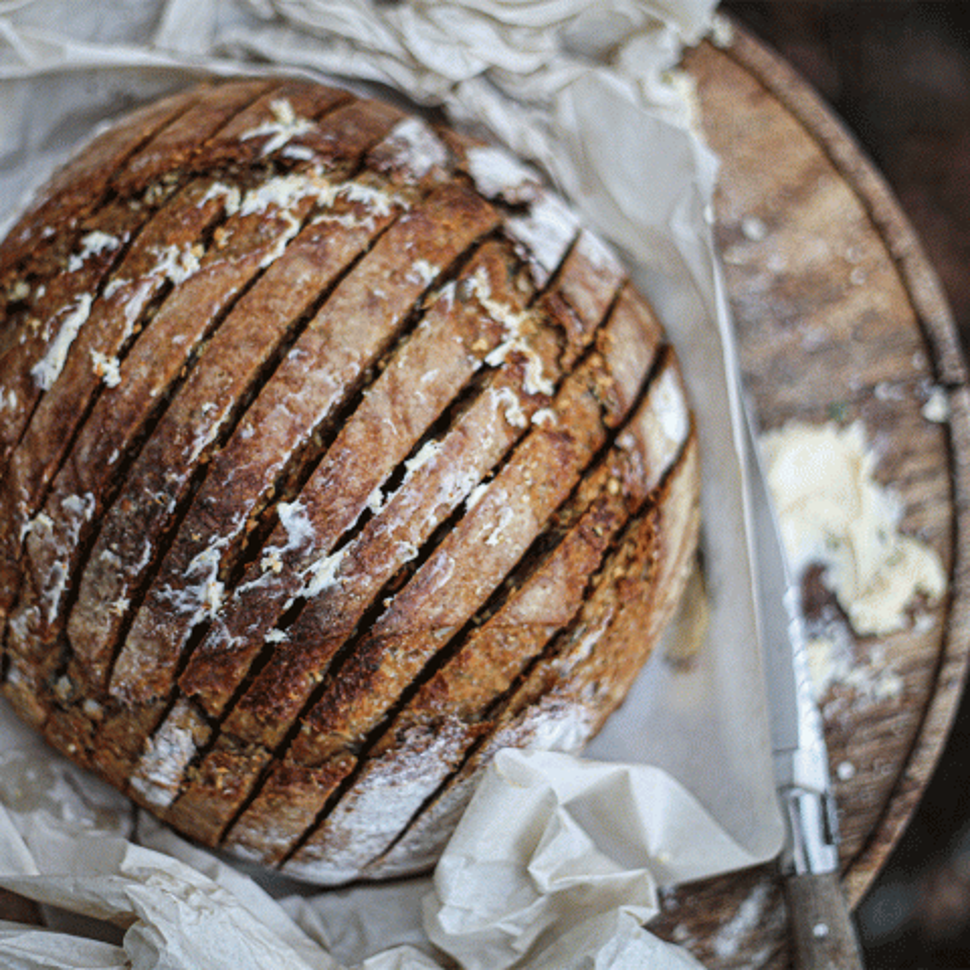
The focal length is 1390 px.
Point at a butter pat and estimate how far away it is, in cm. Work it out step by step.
Location: (847, 524)
Edges: (787, 425), (906, 623)
Apparent size = sqrt((906 - 787)**2 + (623 - 425)**2) = 231 px
Physical size ~ 6.5 cm
Depth = focal length * physical size / apparent size = 1390 * 6.5 / 231 = 39.1 cm
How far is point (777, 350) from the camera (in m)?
0.398
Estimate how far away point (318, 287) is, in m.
0.328
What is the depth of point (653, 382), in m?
0.352
